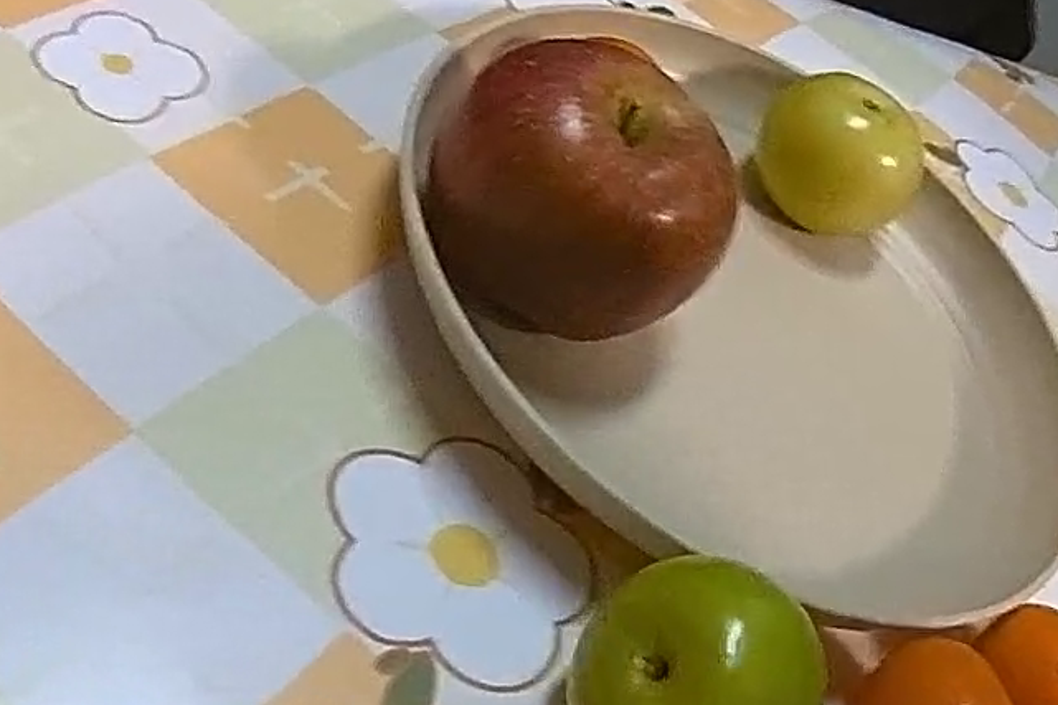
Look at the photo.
Operator: From this photo, how wide is the red apple located at x=581, y=197?
Robot: 63 mm
Operator: Of the beige plate and the red apple located at x=581, y=197, which one is farther from the camera?
Robot: the beige plate
Operator: So how far away from us is the green apple located at x=692, y=644 in this picture?
Robot: 204 mm
